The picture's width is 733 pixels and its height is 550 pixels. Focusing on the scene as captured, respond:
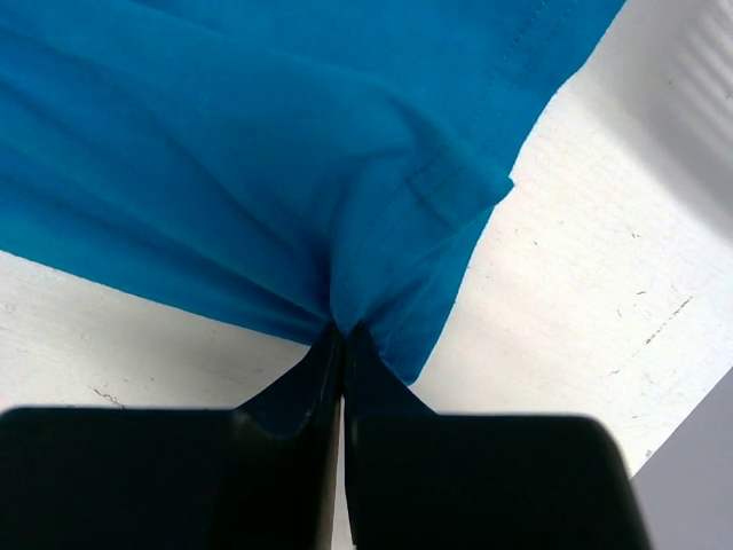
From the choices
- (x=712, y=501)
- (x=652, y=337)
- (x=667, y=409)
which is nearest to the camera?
(x=652, y=337)

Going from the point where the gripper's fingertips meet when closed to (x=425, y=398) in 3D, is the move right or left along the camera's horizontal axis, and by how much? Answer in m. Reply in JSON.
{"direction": "right", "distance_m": 0.029}

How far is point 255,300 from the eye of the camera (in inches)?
5.36

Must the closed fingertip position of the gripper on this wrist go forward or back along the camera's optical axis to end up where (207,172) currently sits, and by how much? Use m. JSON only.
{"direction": "back", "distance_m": 0.029}

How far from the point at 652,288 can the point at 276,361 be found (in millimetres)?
147

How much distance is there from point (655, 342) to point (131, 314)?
0.201 meters

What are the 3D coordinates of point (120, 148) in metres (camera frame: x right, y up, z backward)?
(-0.063, 0.034, -0.113)

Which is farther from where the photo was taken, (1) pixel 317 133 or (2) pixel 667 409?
(2) pixel 667 409

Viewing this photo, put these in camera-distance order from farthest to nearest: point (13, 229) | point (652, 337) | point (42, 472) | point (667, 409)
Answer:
point (667, 409) > point (652, 337) > point (13, 229) > point (42, 472)

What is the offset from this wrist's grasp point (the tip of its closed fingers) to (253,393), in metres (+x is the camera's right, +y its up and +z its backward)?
(-0.033, -0.022, -0.005)

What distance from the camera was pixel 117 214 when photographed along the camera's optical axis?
119mm

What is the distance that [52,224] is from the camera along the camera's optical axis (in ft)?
0.379

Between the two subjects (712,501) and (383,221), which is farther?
(712,501)

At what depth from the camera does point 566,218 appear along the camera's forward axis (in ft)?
0.505

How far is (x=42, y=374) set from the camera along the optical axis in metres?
0.134

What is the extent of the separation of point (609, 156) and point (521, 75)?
0.045 meters

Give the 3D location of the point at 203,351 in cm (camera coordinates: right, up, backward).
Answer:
(-5.2, -2.2, -14.3)

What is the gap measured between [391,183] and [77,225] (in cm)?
8.7

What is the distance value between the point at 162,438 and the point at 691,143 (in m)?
0.185

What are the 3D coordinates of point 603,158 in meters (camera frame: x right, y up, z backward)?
(0.079, 0.041, -0.148)

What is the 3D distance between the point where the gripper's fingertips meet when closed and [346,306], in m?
0.015

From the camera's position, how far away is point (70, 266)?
121 millimetres

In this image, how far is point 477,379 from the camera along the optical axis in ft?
0.570

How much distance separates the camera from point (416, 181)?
0.136 metres

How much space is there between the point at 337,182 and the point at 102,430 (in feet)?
0.348

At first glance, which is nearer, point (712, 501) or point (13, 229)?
point (13, 229)

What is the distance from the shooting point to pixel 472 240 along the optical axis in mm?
146
